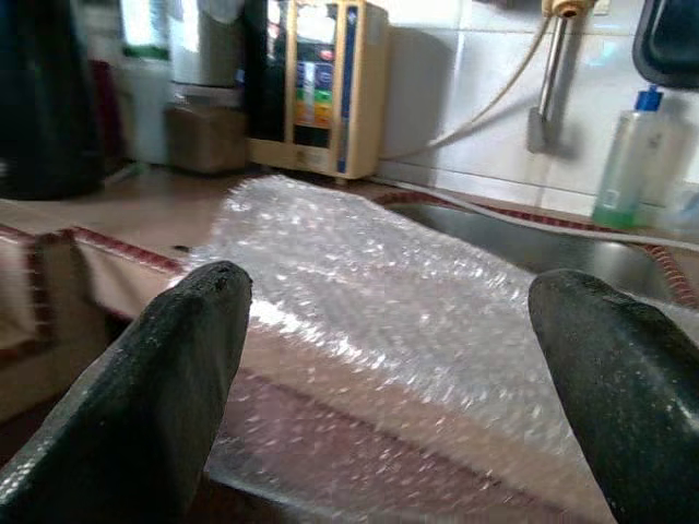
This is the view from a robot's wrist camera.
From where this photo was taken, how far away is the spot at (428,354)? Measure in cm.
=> The spot at (428,354) sits about 28.9 cm away.
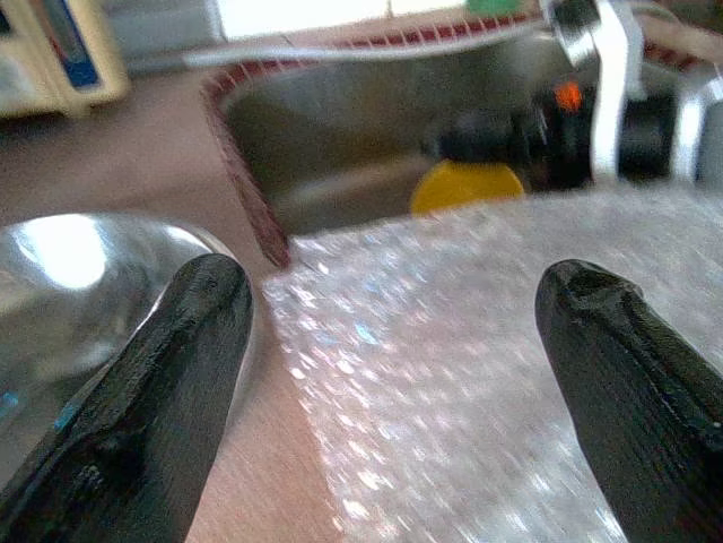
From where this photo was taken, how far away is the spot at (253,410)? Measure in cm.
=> The spot at (253,410) sits about 16.2 cm away.
